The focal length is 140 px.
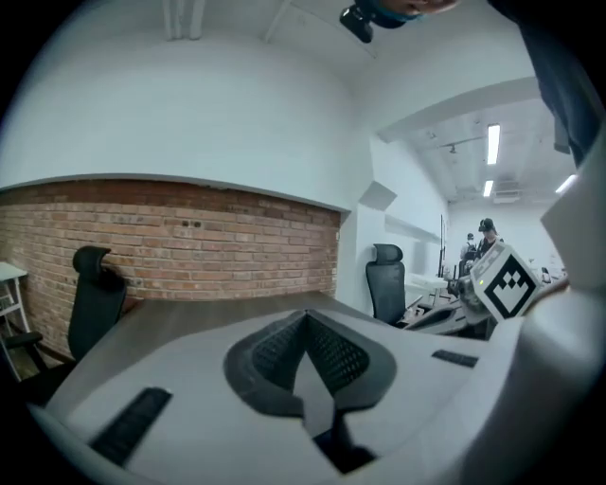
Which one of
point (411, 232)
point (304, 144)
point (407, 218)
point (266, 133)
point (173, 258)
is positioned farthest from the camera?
point (411, 232)

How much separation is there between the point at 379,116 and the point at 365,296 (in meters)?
1.615

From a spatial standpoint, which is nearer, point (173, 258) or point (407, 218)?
point (173, 258)

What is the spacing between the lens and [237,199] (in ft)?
2.656

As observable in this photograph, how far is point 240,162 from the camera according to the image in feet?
2.244

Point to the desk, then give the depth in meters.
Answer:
(189, 317), 0.507 meters

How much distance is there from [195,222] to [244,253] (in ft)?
1.130

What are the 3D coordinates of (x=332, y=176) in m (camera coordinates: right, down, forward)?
(0.212, -0.478, 1.002)

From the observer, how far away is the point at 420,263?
7.751ft

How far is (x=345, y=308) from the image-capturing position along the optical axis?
2.602 ft

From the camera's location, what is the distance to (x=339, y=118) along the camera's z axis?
3.407 ft

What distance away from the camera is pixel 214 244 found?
75.1cm

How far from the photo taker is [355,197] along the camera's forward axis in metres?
1.069

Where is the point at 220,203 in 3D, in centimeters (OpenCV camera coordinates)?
(-49.9, -22.2, 76.0)

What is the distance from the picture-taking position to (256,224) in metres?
0.873

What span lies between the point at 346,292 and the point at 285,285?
0.510 meters

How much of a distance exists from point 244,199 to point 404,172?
2.172 m
